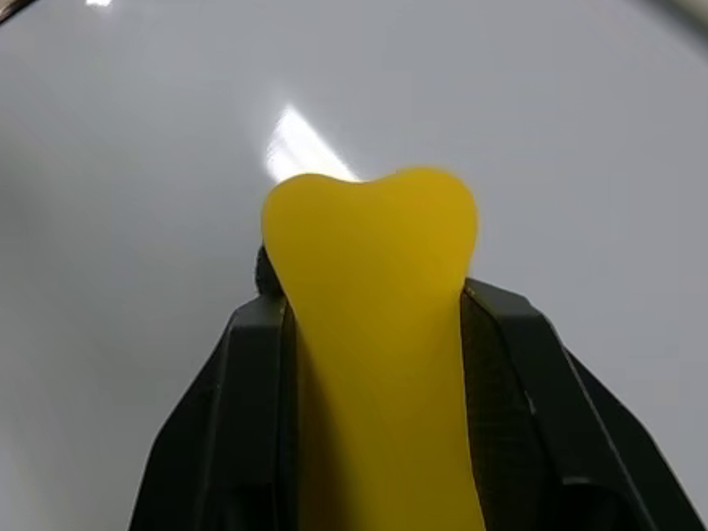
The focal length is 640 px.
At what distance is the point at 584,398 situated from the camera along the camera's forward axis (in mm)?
69

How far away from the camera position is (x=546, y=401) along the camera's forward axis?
69 mm

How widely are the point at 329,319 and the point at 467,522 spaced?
0.033 m

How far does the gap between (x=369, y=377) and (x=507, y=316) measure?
0.070 feet

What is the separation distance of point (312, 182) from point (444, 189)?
0.072 feet

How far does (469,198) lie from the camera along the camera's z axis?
10.6 centimetres

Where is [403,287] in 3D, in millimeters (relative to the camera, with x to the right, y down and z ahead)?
(7, 3, 96)

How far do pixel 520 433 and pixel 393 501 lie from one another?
0.025 metres

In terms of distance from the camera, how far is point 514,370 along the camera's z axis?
0.073m

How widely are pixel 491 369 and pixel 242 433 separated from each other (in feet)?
0.106

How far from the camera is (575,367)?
73 mm

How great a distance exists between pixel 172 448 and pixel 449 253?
5.3cm

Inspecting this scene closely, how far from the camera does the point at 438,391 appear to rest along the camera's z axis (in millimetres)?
91

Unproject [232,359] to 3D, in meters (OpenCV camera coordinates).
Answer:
(-0.014, 0.011, 0.074)

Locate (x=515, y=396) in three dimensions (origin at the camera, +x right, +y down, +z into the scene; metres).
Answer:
(0.018, 0.015, 0.072)

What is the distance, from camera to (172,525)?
2.38 inches

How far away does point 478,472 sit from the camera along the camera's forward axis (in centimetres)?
8.5

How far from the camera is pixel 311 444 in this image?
0.287ft
